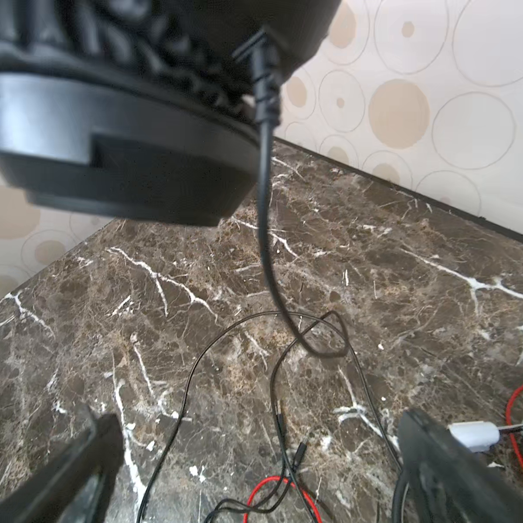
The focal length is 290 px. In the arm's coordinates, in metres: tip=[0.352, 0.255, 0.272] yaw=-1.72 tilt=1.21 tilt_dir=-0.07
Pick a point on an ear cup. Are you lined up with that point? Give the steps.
Ear cup: pixel (116, 149)
Going straight down, the gripper lands at: (314, 500)
Error right in the image ≈ -0.024 m
Error up in the image ≈ 0.046 m
Image right, in the arm's axes = (cos(yaw), sin(yaw)) = (cos(-1.72), sin(-1.72)) = (-0.149, -0.989)
Image up, in the arm's axes = (-sin(yaw), cos(yaw)) = (0.989, -0.149)
Move = error right × image right + error up × image up = -0.024 × (-0.149, -0.989) + 0.046 × (0.989, -0.149) = (0.049, 0.017) m
New position = tip + move = (0.352, 0.255) + (0.049, 0.017) = (0.401, 0.272) m
Distance to move = √(0.049² + 0.017²) = 0.052 m
Lined up (within 0.02 m)? 0.052 ≥ 0.02, so no
